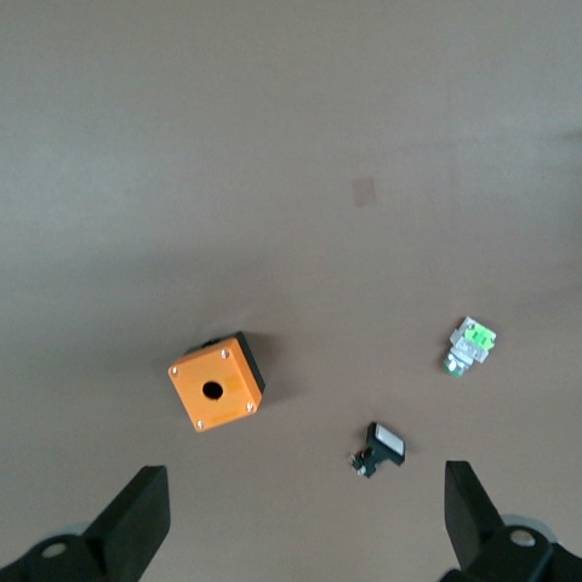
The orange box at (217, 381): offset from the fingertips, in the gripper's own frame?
4.6 in left; 2.2 in down; 12.7 in forward
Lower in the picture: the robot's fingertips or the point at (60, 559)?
the point at (60, 559)
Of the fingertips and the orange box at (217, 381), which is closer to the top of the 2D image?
the orange box at (217, 381)
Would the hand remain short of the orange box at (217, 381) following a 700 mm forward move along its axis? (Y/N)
N
